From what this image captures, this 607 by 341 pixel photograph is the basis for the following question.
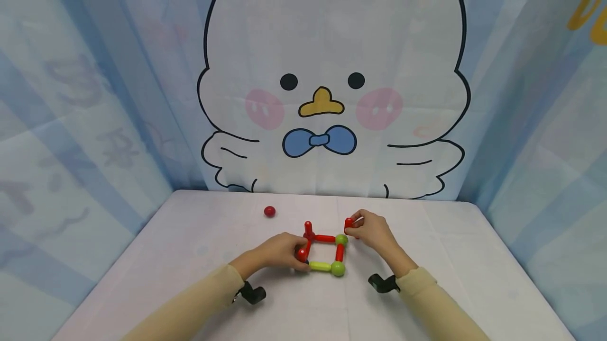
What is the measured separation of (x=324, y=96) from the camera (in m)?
0.595

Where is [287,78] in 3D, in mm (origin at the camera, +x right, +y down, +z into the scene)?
(-33, -241, 533)

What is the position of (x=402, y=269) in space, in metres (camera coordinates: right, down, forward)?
(0.182, 0.193, 0.415)

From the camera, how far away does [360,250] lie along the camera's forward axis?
0.596 meters

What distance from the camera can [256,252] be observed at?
0.472 meters

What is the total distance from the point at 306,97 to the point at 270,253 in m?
0.415

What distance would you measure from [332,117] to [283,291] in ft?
1.609

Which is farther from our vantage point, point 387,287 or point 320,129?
point 320,129

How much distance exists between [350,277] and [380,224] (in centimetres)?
16.4

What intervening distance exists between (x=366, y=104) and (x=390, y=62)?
0.112 meters

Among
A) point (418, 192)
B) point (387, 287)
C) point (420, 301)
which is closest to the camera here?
point (420, 301)

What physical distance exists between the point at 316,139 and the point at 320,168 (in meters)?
0.108

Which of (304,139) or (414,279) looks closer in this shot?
(414,279)

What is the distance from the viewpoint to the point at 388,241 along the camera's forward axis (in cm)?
45.5

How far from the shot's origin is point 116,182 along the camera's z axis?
22.79 inches

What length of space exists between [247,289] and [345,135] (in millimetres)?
477

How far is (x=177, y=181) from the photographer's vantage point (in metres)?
0.800

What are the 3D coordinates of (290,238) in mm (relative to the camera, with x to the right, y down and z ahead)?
(-25, 170, 533)

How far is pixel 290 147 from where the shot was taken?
662mm

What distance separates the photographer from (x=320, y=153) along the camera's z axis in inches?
27.33

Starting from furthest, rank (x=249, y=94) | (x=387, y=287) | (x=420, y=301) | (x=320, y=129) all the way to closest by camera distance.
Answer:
(x=320, y=129) > (x=249, y=94) > (x=387, y=287) > (x=420, y=301)

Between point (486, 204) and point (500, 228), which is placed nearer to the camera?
point (500, 228)

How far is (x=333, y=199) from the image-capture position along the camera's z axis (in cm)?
75.2
